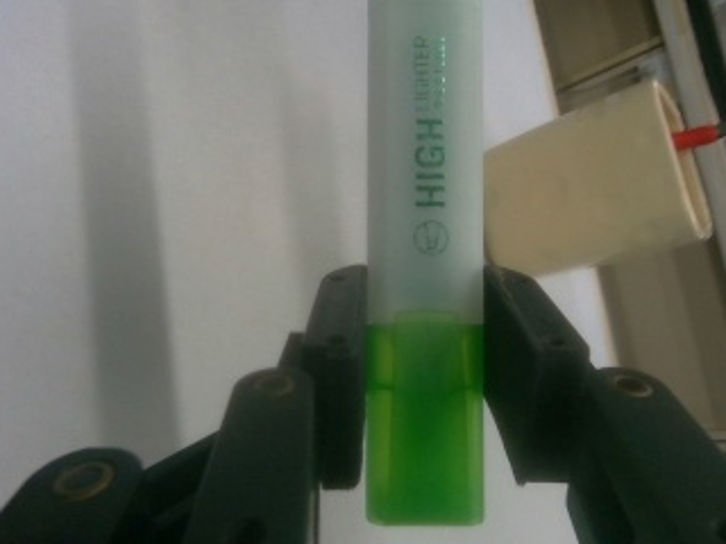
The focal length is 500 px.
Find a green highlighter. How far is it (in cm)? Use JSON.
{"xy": [425, 243], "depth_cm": 8.2}
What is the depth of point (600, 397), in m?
0.063
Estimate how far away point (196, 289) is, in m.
0.154
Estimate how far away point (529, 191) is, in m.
0.276
